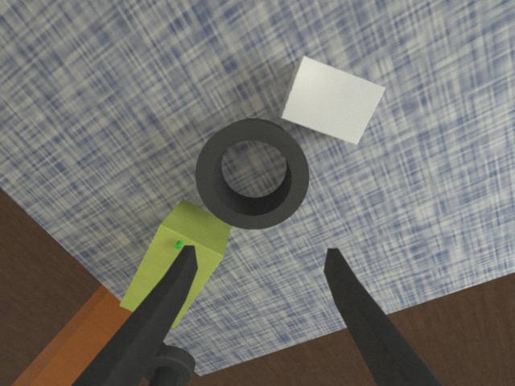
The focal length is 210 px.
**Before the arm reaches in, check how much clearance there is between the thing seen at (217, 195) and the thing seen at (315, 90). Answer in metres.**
roughly 0.007 m

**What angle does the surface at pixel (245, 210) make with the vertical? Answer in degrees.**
roughly 0°

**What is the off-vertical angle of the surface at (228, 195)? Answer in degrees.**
roughly 0°

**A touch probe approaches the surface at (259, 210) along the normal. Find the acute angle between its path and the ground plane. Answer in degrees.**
roughly 0°

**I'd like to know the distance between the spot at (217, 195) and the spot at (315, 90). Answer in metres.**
roughly 0.131 m

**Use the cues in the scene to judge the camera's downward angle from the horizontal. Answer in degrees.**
roughly 68°

